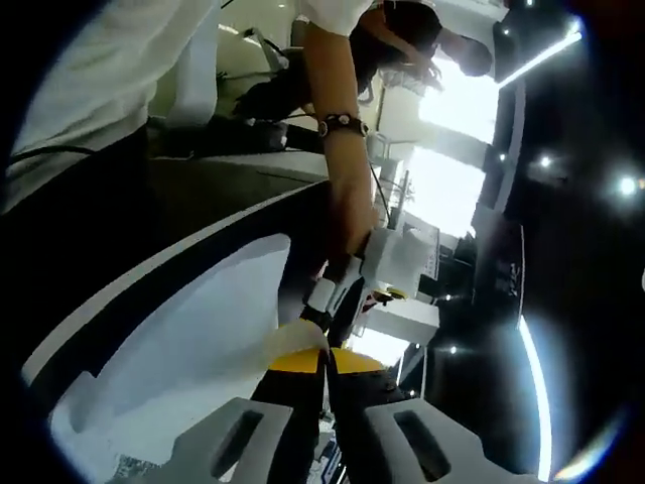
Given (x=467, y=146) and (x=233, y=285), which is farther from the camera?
(x=467, y=146)

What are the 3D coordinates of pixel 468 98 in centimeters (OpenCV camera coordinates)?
(288.2, -308.4, 273.0)

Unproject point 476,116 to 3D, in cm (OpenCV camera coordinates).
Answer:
(305.9, -272.8, 285.7)

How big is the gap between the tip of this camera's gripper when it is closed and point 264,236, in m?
0.087

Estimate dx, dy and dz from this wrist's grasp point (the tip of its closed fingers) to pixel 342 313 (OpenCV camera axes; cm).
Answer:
(0.9, 2.4, 13.3)

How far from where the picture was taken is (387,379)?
7.3cm

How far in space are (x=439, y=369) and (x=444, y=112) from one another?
511.5 centimetres

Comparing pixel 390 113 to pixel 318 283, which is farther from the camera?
pixel 390 113

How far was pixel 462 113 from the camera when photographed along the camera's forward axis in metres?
2.965

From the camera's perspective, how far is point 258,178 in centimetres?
34.5

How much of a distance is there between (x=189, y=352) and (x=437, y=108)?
4.806m

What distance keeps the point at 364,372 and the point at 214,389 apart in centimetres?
12.0

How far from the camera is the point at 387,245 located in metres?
0.220

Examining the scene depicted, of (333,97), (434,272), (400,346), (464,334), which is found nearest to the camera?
(333,97)

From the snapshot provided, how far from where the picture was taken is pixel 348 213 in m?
0.237

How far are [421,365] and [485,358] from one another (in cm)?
223.8

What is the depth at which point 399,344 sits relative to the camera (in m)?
4.988

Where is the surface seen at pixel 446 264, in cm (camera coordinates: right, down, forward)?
(122.6, 14.4, 190.5)

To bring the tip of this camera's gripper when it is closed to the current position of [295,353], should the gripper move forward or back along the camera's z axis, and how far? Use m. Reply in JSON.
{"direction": "back", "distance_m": 0.027}

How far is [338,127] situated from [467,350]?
386.8cm

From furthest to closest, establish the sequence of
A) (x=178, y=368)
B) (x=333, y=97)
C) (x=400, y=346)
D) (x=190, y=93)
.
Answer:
(x=400, y=346)
(x=333, y=97)
(x=190, y=93)
(x=178, y=368)

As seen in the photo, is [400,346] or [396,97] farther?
[400,346]

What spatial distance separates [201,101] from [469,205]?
16.074 ft

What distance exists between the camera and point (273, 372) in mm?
78

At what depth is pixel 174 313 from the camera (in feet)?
0.249

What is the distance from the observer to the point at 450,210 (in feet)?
12.985

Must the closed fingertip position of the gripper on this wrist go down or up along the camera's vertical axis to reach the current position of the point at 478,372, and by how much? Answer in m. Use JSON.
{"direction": "down", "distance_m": 1.751}
